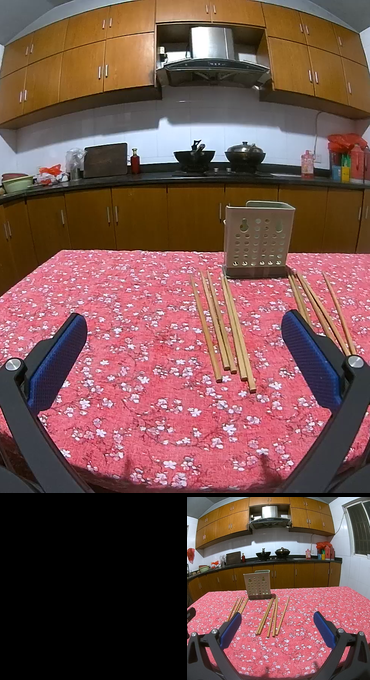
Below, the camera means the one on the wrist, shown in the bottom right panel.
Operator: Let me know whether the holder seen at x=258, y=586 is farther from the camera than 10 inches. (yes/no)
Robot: yes
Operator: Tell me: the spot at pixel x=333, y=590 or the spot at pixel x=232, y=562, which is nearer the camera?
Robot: The spot at pixel x=333, y=590 sits closer.
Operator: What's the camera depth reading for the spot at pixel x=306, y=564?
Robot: 60.6 inches.
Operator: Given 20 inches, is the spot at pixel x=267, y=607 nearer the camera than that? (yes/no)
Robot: yes
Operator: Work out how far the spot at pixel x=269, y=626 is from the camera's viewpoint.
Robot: Around 10.5 inches.
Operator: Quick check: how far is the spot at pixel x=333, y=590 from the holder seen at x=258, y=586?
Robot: Somewhere around 19.8 inches.
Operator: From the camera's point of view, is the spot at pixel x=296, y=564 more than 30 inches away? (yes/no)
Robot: yes
